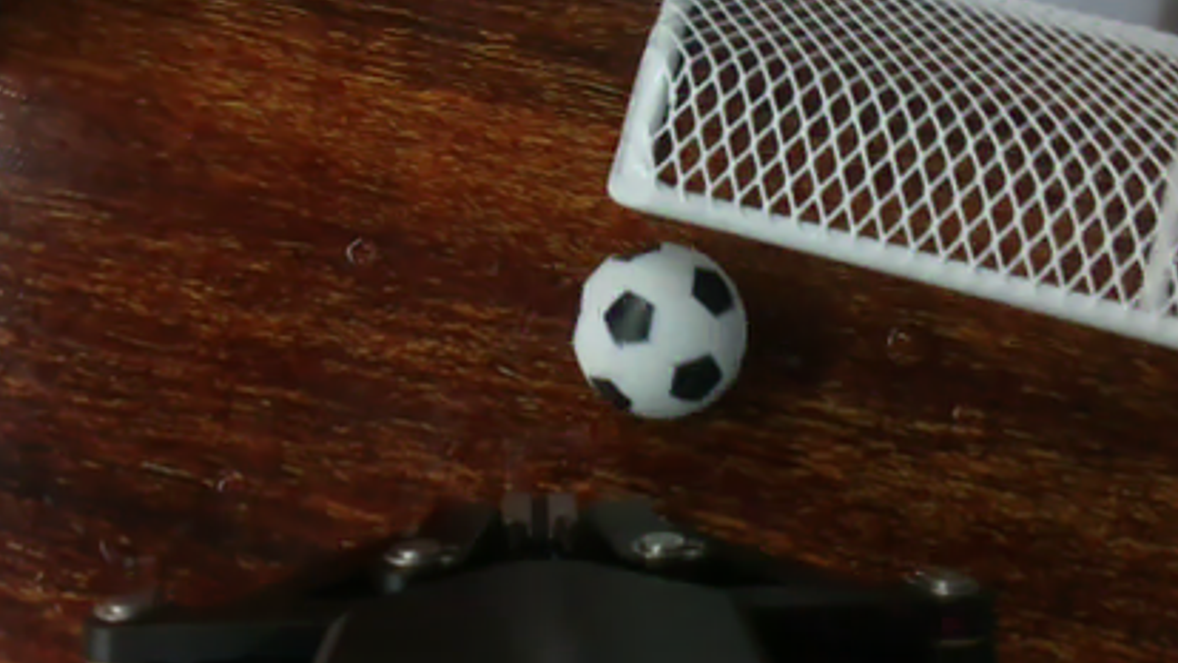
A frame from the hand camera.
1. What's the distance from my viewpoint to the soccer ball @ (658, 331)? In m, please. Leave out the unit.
0.247
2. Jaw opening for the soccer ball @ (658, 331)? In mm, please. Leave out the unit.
33
